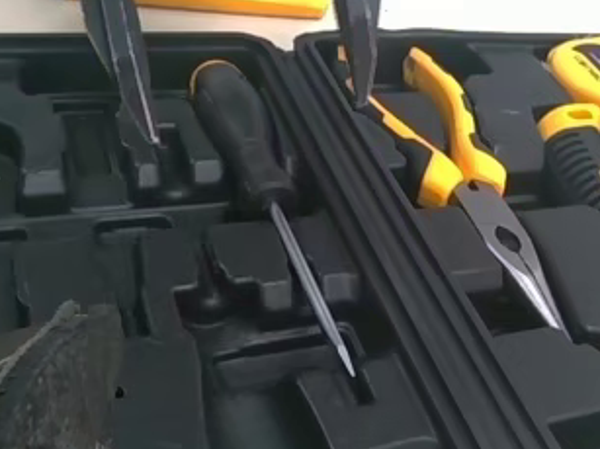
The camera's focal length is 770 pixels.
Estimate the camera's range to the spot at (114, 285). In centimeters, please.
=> Relative to the camera, the spot at (114, 285) sits at a depth of 22 centimeters.
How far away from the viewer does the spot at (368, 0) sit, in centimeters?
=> From the viewpoint of this photo, the spot at (368, 0) is 27 centimeters away.
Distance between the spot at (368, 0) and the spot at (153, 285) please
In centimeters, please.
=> The spot at (368, 0) and the spot at (153, 285) are 13 centimeters apart.
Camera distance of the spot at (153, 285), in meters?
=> The z-distance from the camera to the spot at (153, 285) is 0.22 meters.
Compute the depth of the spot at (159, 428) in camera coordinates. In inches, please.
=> Relative to the camera, the spot at (159, 428) sits at a depth of 7 inches.
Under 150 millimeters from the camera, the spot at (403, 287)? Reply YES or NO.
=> NO.
